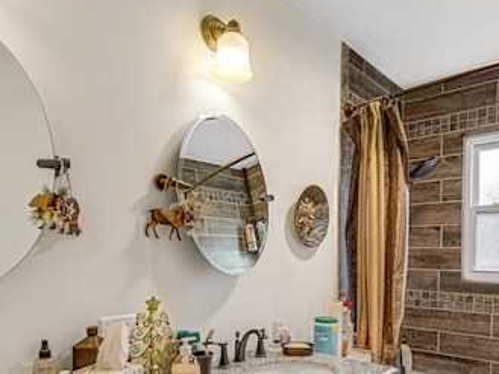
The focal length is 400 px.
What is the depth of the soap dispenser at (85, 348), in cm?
108.6
